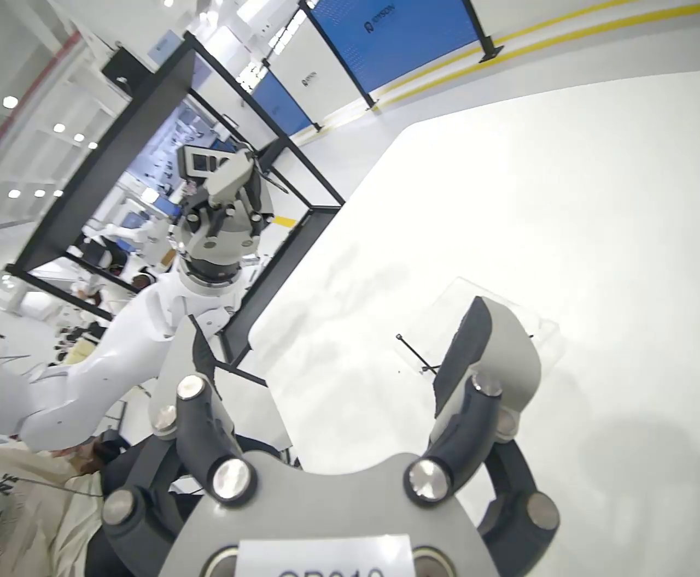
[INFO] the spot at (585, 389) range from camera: 176 mm
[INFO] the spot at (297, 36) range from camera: 2053 mm
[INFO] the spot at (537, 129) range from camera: 336 mm
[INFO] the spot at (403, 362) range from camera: 284 mm
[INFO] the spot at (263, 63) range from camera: 2453 mm
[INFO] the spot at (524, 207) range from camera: 289 mm
